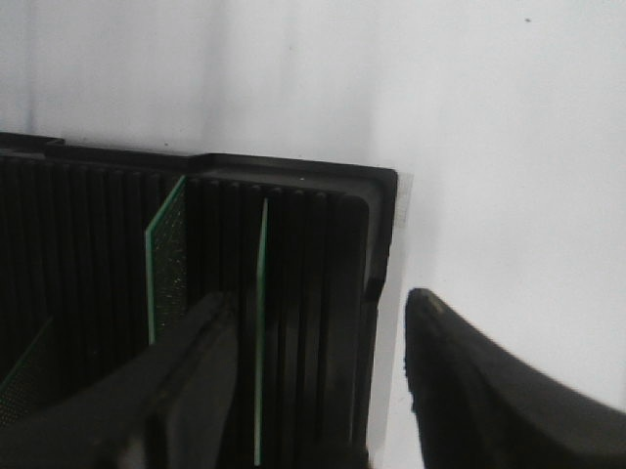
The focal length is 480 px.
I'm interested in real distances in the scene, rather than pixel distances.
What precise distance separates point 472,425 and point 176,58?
0.217m

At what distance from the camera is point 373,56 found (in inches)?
8.46

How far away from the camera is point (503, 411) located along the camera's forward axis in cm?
7.2

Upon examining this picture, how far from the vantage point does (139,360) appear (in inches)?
3.47

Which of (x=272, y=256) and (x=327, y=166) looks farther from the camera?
(x=327, y=166)

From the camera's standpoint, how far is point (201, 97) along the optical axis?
0.240m

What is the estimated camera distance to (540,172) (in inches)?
7.99

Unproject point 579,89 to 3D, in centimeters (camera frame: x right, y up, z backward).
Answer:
(10.7, 5.0, -19.5)

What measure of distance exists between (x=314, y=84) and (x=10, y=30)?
177 mm

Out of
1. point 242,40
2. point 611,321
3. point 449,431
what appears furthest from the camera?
point 242,40

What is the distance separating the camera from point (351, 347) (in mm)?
203

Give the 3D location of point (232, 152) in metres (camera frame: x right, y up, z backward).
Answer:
(-0.041, 0.030, -0.239)

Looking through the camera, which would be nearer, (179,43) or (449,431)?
(449,431)

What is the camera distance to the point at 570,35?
0.193 meters

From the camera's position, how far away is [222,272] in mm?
214

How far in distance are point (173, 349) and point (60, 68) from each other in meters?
0.225

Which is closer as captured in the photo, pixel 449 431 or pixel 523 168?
pixel 449 431

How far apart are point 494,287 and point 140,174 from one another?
0.166m

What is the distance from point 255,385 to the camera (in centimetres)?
22.0

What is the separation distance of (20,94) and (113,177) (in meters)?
0.101

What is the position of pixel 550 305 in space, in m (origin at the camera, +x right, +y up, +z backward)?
(0.102, -0.040, -0.209)

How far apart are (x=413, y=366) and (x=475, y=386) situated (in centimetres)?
3.4

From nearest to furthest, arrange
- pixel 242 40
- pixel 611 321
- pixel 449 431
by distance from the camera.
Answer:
pixel 449 431 < pixel 611 321 < pixel 242 40
